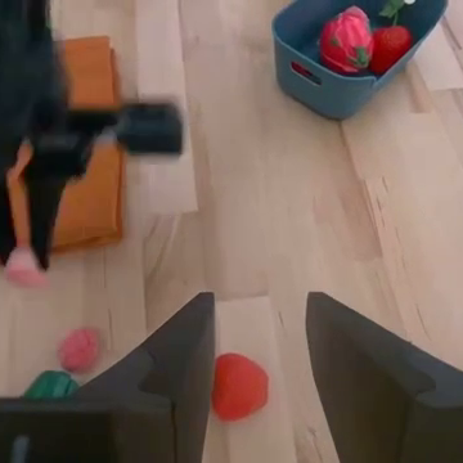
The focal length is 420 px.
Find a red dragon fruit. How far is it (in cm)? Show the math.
Position in the image: (346, 44)
Edge pixels: (320, 40), (372, 40)
Size in the image = 372 - 320 = 52 px
Physical size ≈ 4.4 cm
Depth = focal length × physical size / size in the image = 420 × 4.4 / 52 = 35.5 cm
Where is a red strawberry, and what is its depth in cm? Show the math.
Position in the image: (391, 37)
Edge pixels: (388, 69), (394, 26)
Size in the image = √((394 - 388)² + (69 - 26)²) = 43 px
Physical size ≈ 4.0 cm
Depth = focal length × physical size / size in the image = 420 × 4.0 / 43 = 39.1 cm
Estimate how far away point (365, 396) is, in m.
0.07
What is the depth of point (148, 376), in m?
0.06
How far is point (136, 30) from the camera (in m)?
0.44
